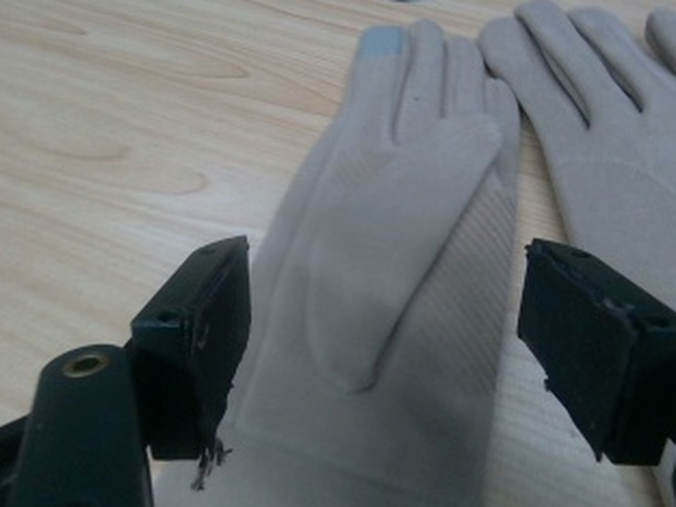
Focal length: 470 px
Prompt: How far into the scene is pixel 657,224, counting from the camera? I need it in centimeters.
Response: 15.1 cm

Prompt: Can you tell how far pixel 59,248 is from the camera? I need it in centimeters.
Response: 17.9 cm

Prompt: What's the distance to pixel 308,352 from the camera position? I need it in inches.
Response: 5.8 in

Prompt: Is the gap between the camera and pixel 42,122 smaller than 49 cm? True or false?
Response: true

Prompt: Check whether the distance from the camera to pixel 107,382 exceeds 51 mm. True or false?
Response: true

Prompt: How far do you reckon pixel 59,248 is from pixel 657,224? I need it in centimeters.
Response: 21.2 cm

